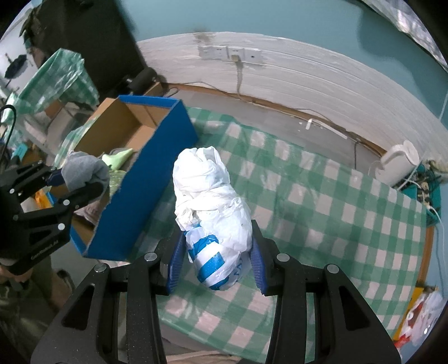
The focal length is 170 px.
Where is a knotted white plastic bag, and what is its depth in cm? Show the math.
Position in the image: (215, 217)
Edge pixels: (180, 228), (246, 204)
Size in the image = √((246 − 180)² + (228 − 204)²) = 70 px
True size ≈ 4.2 cm
Distance = focal length × true size / size in the image = 170 × 4.2 / 70 = 10.2 cm
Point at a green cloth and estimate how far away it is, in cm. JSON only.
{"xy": [324, 212], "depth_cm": 26.8}
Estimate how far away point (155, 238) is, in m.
0.28
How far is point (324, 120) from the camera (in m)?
0.73
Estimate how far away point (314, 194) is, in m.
0.28
